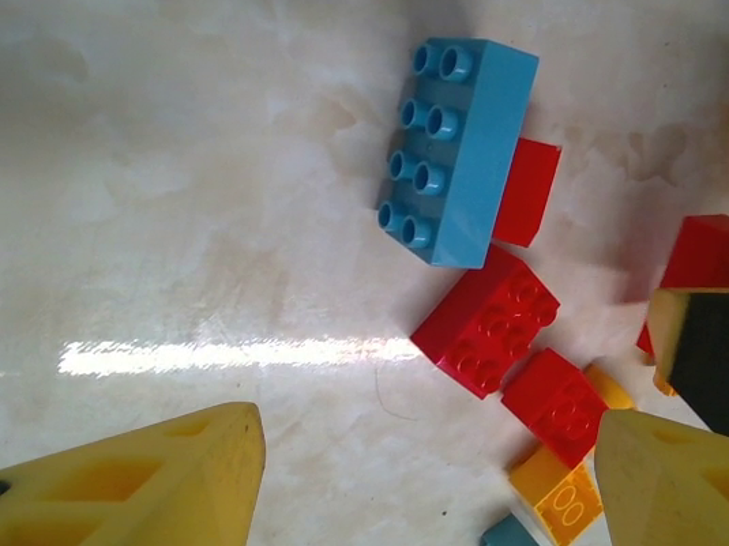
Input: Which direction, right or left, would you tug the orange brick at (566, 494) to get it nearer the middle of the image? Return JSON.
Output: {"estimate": "left"}
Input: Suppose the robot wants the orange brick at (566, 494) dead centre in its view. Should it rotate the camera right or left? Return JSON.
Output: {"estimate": "right"}
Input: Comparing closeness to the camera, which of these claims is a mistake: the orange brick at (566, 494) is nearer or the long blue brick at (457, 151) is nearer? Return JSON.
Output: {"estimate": "the orange brick is nearer"}
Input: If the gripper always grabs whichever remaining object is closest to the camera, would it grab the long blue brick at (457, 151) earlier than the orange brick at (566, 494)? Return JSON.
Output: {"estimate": "yes"}
